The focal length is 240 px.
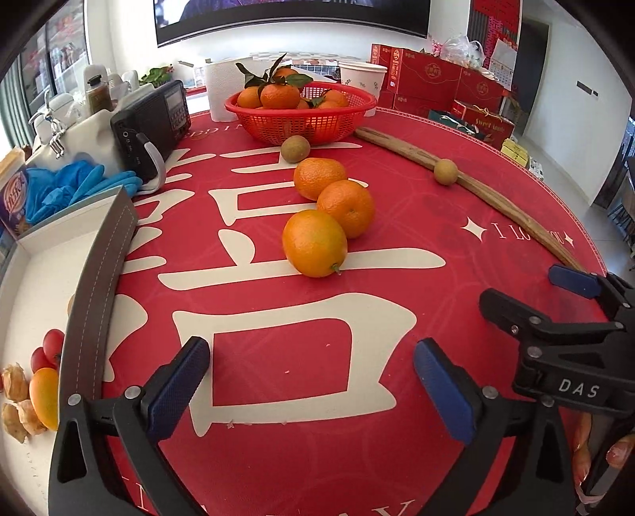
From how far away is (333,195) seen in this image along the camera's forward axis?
0.136m

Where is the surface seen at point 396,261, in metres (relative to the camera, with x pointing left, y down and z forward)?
(-0.053, -0.006, 0.147)

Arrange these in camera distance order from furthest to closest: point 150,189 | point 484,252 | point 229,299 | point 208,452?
point 150,189 > point 484,252 > point 229,299 > point 208,452

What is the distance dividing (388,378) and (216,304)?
0.323 feet

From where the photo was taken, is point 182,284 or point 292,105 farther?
point 292,105

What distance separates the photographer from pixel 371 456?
84 millimetres

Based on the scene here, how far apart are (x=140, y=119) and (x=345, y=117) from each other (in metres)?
0.204

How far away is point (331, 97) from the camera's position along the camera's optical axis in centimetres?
24.2

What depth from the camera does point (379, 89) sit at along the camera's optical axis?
0.275 m

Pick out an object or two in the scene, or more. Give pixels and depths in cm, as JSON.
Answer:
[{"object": "red basket", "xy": [301, 115], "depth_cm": 18.0}]

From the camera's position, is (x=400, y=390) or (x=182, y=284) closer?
(x=400, y=390)

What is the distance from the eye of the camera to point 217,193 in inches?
7.43

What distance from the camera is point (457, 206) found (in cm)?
18.5

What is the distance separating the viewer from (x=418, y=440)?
0.086 m

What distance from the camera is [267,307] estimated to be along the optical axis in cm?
12.8

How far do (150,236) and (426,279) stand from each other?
0.201m

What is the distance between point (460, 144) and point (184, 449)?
44.5cm

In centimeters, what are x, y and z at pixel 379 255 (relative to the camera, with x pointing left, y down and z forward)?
(-4.3, -1.0, 15.0)
